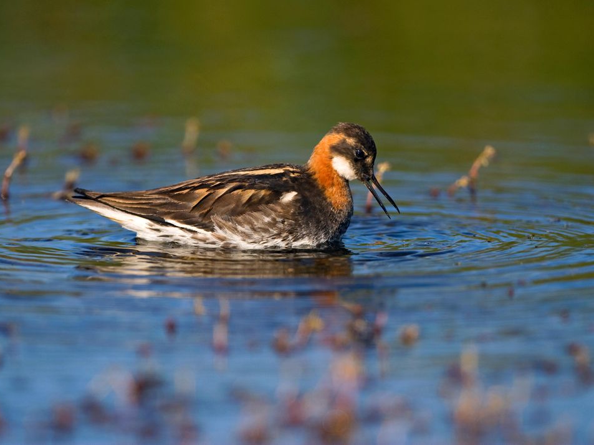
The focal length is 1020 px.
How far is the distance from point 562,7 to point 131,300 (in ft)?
51.0

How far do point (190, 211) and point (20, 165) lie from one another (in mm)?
4140

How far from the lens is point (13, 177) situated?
43.9 feet

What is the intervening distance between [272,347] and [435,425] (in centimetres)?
155

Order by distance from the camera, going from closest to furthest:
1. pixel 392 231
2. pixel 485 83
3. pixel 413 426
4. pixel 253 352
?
pixel 413 426, pixel 253 352, pixel 392 231, pixel 485 83

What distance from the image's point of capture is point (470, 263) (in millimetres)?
9394

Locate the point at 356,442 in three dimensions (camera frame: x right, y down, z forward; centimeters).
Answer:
(34, 125, 576)

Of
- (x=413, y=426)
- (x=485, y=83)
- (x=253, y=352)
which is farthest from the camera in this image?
(x=485, y=83)

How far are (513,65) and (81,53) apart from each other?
8.13 m

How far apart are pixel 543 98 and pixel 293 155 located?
5197 millimetres

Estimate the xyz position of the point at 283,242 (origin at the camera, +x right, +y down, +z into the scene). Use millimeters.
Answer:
(-144, 209, 10665)

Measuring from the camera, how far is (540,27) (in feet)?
67.7

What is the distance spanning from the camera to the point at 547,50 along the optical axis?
19.5m

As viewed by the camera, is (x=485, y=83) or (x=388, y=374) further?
(x=485, y=83)

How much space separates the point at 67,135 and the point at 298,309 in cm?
808

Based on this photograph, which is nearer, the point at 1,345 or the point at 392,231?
the point at 1,345

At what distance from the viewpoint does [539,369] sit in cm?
672

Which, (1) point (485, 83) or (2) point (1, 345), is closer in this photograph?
(2) point (1, 345)

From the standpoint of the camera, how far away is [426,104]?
16.7m

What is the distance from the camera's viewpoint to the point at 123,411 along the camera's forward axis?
6058mm

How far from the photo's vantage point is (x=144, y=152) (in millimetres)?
14193

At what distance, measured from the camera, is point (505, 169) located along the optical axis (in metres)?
13.9

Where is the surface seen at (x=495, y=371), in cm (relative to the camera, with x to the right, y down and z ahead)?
(131, 98, 670)
